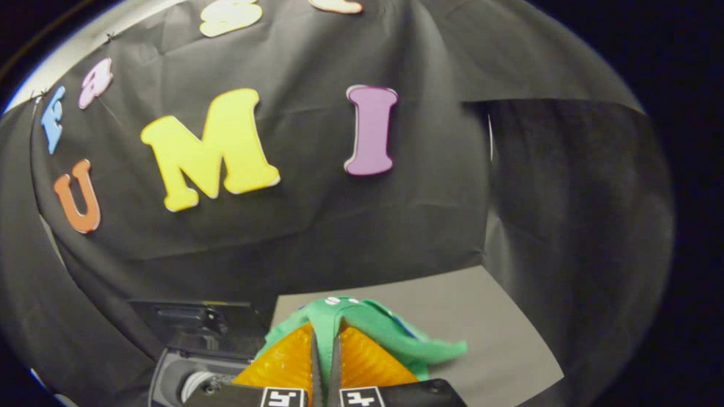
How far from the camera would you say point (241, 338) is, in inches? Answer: 13.5 inches
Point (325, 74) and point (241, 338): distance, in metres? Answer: 0.716 metres
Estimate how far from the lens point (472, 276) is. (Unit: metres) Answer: 0.348 metres
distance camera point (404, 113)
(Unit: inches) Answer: 24.0 inches
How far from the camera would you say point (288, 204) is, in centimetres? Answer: 61.5 centimetres
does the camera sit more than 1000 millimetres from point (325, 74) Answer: nope
